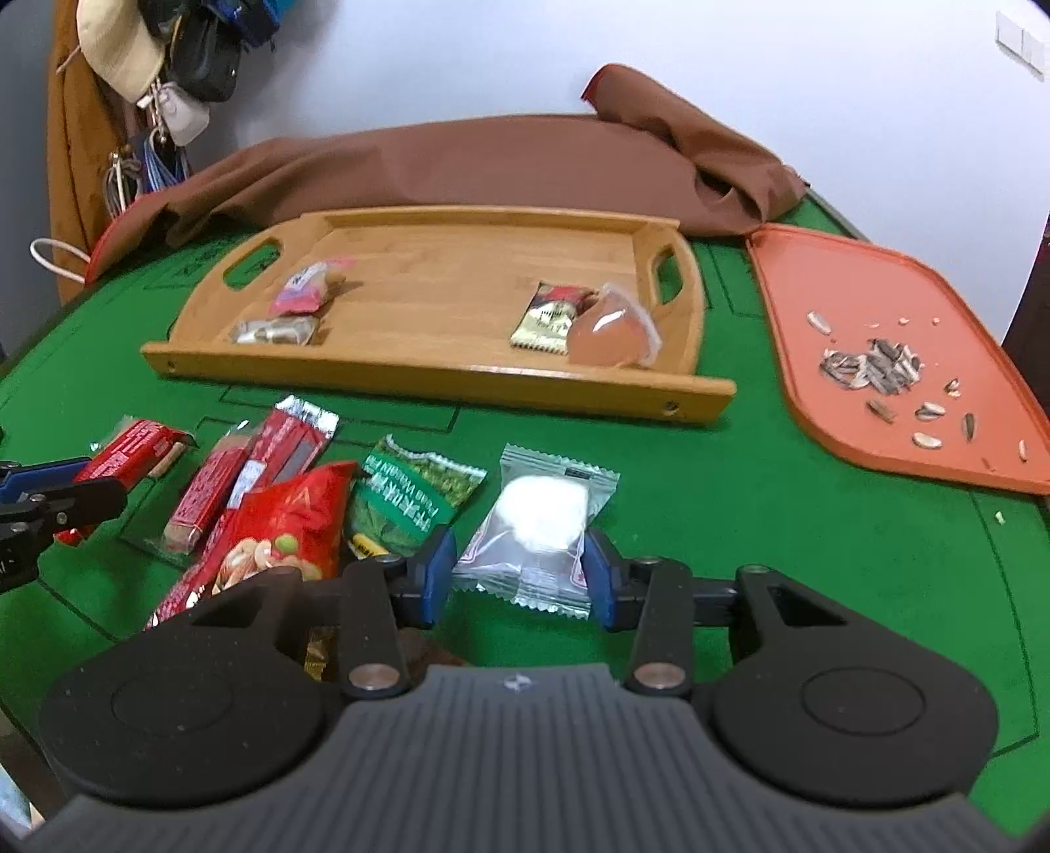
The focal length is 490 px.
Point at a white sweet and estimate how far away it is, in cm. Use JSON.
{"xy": [545, 510], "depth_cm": 14.7}
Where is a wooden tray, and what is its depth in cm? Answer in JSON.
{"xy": [432, 303], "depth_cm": 32.1}
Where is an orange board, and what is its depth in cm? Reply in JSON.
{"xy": [858, 285], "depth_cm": 36.8}
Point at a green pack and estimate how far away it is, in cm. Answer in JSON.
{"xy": [410, 493], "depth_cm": 19.1}
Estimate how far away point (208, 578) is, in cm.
15.9
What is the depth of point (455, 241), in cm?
40.4
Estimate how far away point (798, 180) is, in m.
0.58
